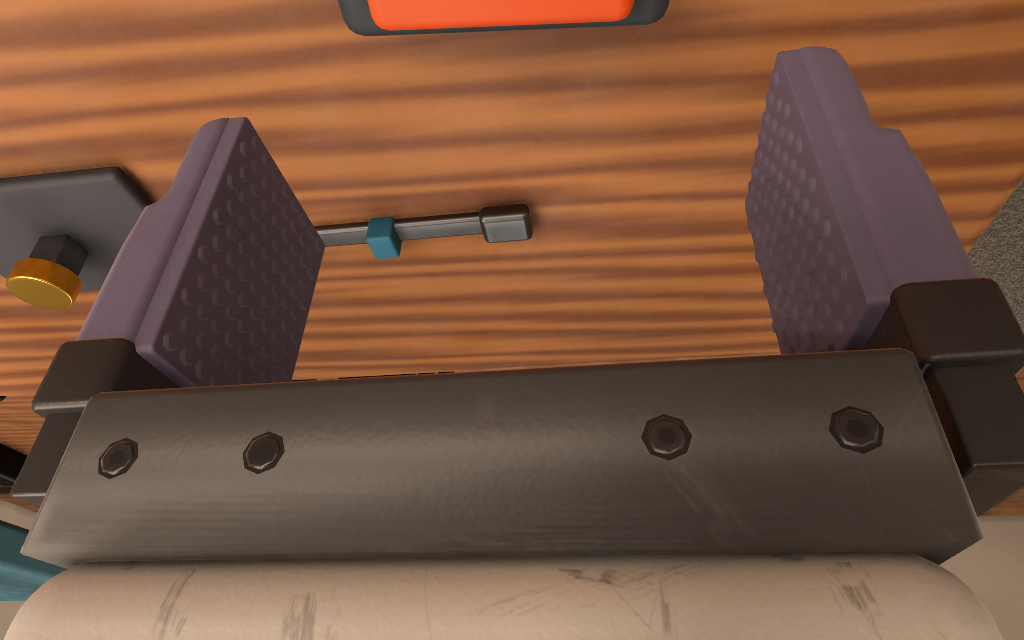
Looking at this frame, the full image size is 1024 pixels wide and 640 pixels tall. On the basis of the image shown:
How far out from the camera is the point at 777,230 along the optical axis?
0.367 feet

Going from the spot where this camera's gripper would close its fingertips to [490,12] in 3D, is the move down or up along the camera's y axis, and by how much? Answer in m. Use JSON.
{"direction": "up", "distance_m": 0.071}

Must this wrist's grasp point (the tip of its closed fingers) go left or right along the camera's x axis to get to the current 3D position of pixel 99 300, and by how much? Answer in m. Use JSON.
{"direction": "left", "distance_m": 0.063}

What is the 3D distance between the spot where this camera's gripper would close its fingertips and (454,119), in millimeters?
206

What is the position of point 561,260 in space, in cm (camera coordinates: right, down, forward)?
(3.2, -3.9, 41.4)

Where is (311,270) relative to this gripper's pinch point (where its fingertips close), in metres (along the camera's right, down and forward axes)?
(-0.044, 0.021, 0.012)

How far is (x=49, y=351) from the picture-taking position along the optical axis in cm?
52.9

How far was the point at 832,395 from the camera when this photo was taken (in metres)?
0.063

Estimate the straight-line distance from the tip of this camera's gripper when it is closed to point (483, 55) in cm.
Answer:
18.5

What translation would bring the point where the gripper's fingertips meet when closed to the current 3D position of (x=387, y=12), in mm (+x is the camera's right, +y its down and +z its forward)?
(-42, -71, 83)

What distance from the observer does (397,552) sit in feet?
0.203

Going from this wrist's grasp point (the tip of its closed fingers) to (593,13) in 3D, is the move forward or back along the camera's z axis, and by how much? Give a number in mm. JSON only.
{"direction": "forward", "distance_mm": 83}

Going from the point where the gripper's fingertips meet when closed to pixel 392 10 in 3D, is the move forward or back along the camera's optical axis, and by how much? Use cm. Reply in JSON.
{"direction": "forward", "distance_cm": 8.3}

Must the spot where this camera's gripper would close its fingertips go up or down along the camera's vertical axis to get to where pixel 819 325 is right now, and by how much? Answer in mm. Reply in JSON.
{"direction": "down", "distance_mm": 32}

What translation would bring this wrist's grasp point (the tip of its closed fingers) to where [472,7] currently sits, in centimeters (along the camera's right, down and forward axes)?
(-1.3, -7.2, 8.1)

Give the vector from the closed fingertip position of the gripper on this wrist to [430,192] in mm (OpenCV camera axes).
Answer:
(-47, -42, 236)

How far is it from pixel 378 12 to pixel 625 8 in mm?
82

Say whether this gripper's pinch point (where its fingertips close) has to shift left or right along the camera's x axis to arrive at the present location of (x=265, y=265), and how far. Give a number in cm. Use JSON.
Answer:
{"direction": "left", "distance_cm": 4.8}
